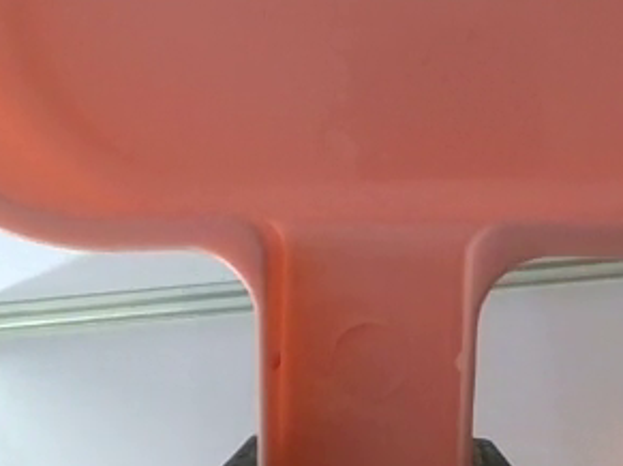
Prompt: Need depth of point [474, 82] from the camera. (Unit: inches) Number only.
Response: 5.1

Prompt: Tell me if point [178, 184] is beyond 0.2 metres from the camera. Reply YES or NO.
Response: NO.

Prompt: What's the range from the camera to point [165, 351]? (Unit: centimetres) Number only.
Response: 109.8

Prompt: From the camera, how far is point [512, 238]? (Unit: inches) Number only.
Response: 4.1

